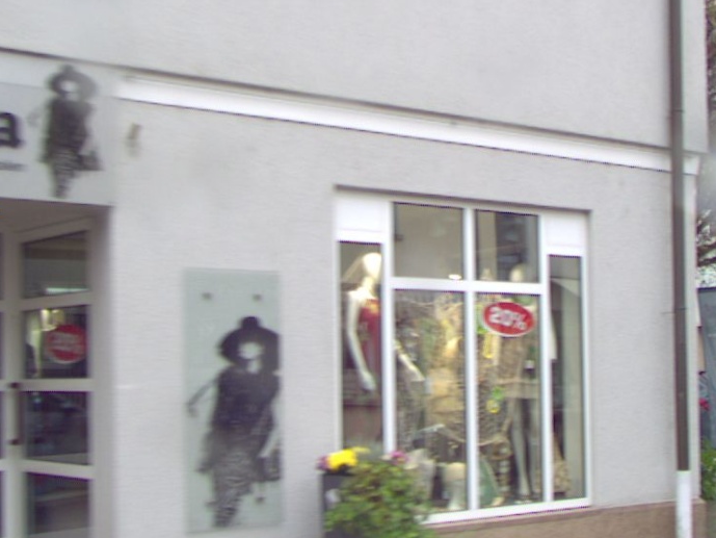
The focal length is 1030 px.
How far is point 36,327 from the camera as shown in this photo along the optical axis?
6.92 metres

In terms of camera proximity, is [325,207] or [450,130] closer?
[325,207]

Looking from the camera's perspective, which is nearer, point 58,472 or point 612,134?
point 58,472

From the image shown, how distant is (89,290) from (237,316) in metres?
0.92

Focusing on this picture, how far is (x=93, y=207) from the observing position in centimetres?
595

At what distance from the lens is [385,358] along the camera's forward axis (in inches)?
274

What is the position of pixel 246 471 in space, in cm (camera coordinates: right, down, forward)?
(-67, 117, 610)

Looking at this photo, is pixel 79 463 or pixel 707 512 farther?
pixel 707 512

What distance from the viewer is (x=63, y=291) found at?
253 inches

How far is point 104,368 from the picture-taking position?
19.4 feet

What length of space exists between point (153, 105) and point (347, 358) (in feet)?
7.11

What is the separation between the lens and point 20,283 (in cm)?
682

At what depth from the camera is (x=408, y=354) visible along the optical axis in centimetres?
728

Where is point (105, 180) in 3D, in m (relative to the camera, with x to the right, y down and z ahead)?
(-1.41, -0.47, 5.77)

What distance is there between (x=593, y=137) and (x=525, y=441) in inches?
91.4

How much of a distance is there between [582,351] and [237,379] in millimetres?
3119

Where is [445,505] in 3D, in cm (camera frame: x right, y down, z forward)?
(63, 164, 735)

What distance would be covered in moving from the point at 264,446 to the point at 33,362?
5.76 ft

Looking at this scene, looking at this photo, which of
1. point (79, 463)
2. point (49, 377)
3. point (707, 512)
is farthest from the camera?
point (707, 512)

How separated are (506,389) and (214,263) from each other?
2.75m

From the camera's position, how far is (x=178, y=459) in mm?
5890

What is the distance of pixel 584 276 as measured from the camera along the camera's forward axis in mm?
7978

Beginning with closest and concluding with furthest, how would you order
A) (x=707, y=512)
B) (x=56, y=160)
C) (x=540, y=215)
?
(x=56, y=160) → (x=540, y=215) → (x=707, y=512)
